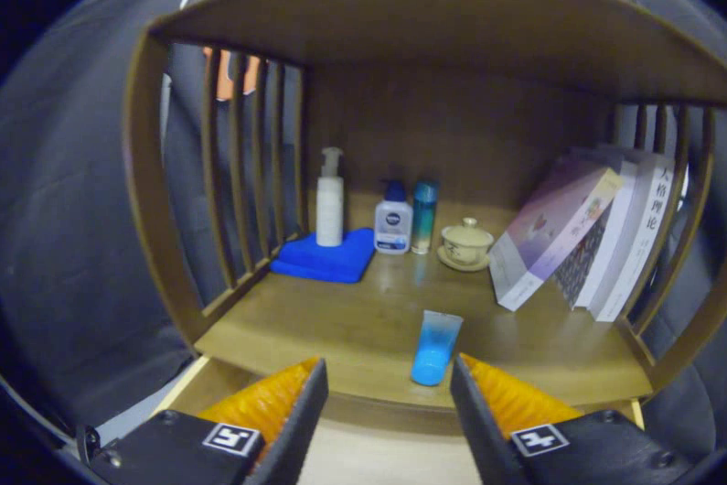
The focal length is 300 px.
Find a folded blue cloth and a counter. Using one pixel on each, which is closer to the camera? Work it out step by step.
Folded blue cloth: at (326, 259), depth ≈ 41.6 cm
Counter: at (350, 333), depth ≈ 31.4 cm
Comparison: 31.4 < 41.6
Closer to the camera: counter
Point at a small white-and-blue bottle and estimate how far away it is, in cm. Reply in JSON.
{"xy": [393, 222], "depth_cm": 47.4}
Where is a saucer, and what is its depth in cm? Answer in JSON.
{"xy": [475, 267], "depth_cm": 44.8}
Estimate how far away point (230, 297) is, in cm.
32.4
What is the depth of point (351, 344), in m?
0.296
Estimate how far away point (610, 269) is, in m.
0.321
